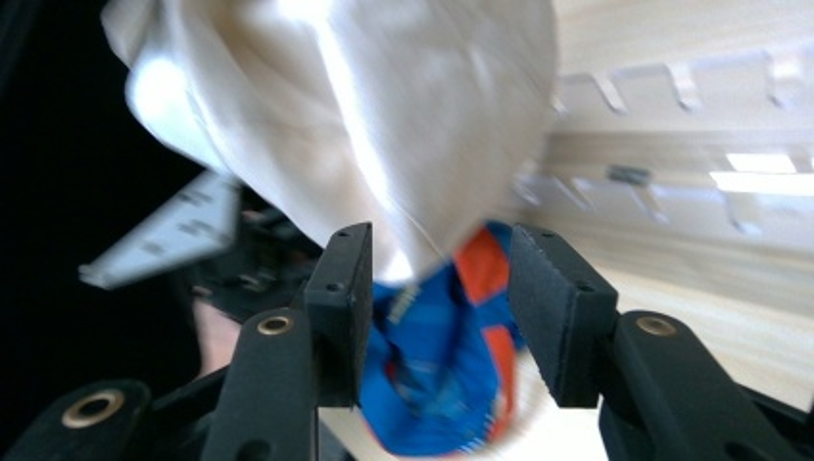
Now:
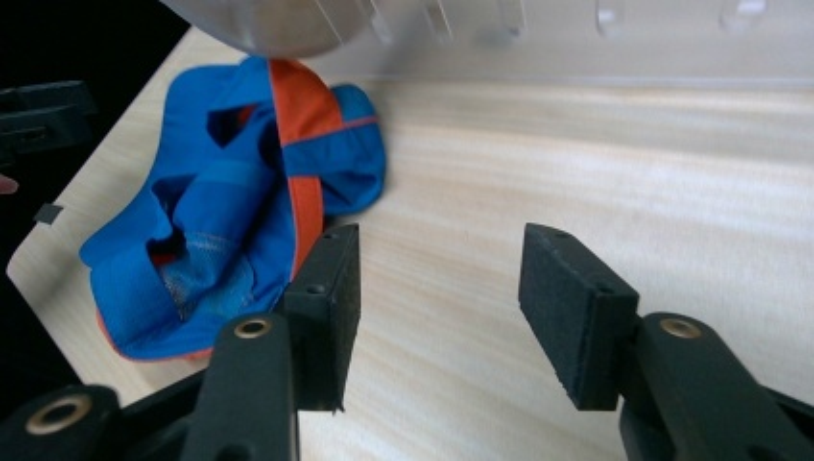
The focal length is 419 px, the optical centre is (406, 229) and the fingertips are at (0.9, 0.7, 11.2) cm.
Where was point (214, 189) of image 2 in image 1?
[420, 326]
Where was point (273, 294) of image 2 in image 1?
[483, 406]
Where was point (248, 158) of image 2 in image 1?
[442, 303]
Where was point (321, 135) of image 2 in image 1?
[499, 289]
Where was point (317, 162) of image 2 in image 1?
[500, 312]
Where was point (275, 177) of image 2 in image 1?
[461, 310]
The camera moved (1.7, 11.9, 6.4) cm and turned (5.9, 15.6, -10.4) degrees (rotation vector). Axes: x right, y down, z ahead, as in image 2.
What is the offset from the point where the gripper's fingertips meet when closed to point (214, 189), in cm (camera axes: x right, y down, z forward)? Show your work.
Same point in image 1: (420, 326)
Lens distortion: small
Corrected for the turn = (420, 326) rotated by (-5.9, -15.6, 10.4) degrees = (280, 367)
Disparity in y = 367 - 189 = 178 px
Pixels from centre = 367 - 229 = 138 px
Depth = (focal length * move down - pixels from centre * move ahead) / disparity = (419 * 11.9 - 138 * 6.4) / 178 = (4986.1 - 883.2) / 178 = 4102.9 / 178 = 23.0 cm
Right of the camera = (x - centre x) * depth / focal length = (214 - 406) * 23.0 / 419 = -10.5 cm
Down from the camera = (y - centre y) * depth / focal length = (189 - 229) * 23.0 / 419 = -2.2 cm
Offset = (right, down, depth) - fingertips = (-10.5, -2.2, 23.0) - (0.9, 0.7, 11.2) = (-11.4, -2.9, 11.8) cm
Between the fingers? no
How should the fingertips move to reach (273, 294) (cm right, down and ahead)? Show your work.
Same point in image 1: (483, 406)
Lens distortion: small
Corrected for the turn = (483, 406) rotated by (-5.9, -15.6, 10.4) degrees = (331, 460)
Disparity in y = 460 - 294 = 166 px
Pixels from centre = 460 - 229 = 231 px
Depth = (focal length * move down - pixels from centre * move ahead) / disparity = (419 * 11.9 - 231 * 6.4) / 166 = (4986.1 - 1478.4) / 166 = 3507.7 / 166 = 21.1 cm
Right of the camera = (x - centre x) * depth / focal length = (273 - 406) * 21.1 / 419 = -6.7 cm
Down from the camera = (y - centre y) * depth / focal length = (294 - 229) * 21.1 / 419 = 3.3 cm
Offset = (right, down, depth) - fingertips = (-6.7, 3.3, 21.1) - (0.9, 0.7, 11.2) = (-7.6, 2.6, 9.9) cm
Between the fingers? no
